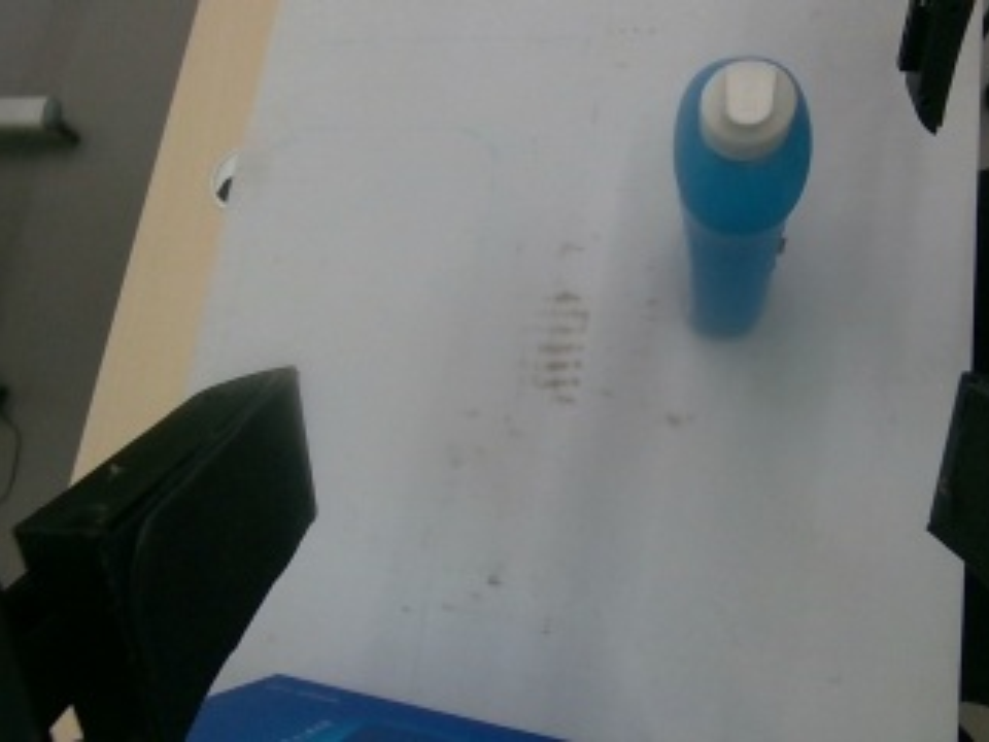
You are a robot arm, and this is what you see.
Splitting the photo down the middle, which half would be wrong to throw away if the part of the blue box at (282, 709) is needed, right or left?
Left.
To move the blue box at (282, 709) toward the frame edge it is already nearest, should the wrist yaw left or right?
Right.
